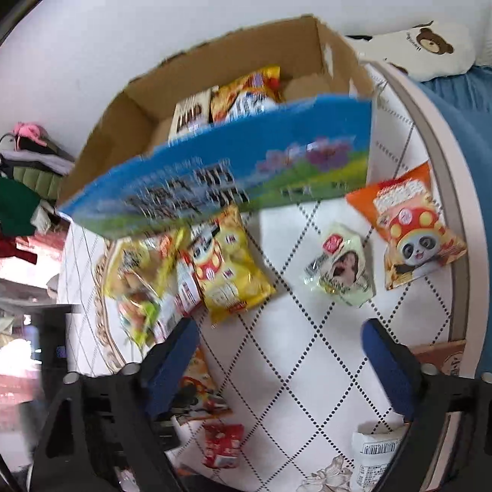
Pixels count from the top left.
1. The box located at column 130, row 181 stays where it is. Does the yellow snack bag located at column 231, row 282 need to move up or down in the image to get there?
Up
2. To get to the box located at column 130, row 181, must the yellow snack bag located at column 231, row 282 move right or left in the picture?
Left
